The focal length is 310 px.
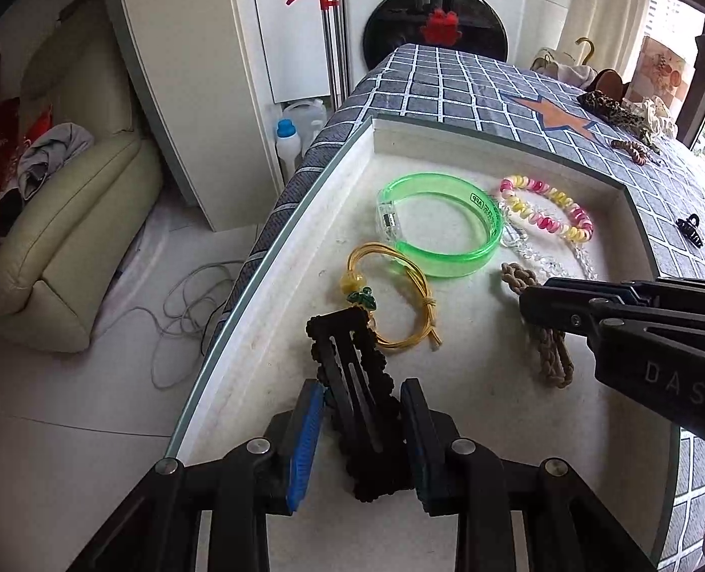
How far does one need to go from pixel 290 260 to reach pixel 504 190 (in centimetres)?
14.3

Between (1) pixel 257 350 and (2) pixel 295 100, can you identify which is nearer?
(1) pixel 257 350

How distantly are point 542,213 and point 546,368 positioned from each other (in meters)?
0.097

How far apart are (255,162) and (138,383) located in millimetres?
710

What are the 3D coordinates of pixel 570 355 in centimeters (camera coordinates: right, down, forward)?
(11.2, 3.3, 12.7)

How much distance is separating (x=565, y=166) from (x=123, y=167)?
3.233 feet

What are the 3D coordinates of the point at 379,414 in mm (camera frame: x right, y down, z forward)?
(11, 51, 115)

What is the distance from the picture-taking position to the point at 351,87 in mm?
875

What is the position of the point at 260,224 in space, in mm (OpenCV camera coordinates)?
(-304, -206, 991)

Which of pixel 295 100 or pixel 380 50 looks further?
pixel 295 100

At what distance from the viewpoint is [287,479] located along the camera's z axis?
0.066 m

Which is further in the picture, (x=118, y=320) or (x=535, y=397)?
(x=118, y=320)

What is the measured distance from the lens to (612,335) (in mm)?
63

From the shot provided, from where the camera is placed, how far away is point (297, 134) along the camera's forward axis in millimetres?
937

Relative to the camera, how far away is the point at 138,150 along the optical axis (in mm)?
734

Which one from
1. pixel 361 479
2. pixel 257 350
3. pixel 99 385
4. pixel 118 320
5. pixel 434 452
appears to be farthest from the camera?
pixel 118 320

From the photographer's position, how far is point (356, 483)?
0.104m

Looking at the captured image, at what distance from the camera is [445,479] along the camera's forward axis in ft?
0.213

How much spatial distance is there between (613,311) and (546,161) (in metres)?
0.157

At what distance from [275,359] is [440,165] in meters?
0.179

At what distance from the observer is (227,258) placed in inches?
36.28

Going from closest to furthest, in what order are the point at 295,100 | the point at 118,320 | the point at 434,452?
1. the point at 434,452
2. the point at 118,320
3. the point at 295,100

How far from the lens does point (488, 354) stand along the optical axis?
13.2 centimetres
